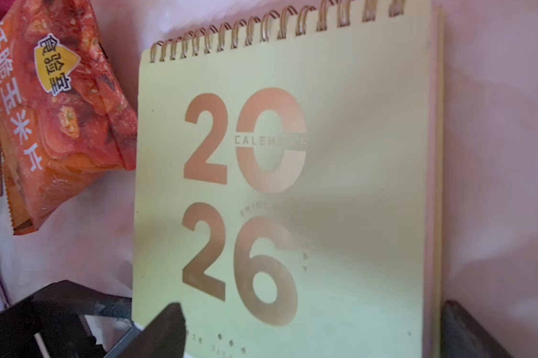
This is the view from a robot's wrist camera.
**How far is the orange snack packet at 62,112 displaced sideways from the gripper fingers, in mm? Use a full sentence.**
The lateral move that lines the hand up with the orange snack packet at 62,112 is 131 millimetres left.

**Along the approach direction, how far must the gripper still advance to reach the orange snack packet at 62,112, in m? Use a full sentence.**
Depth-wise, along the approach, the orange snack packet at 62,112 lies in front of the fingers by 0.09 metres.

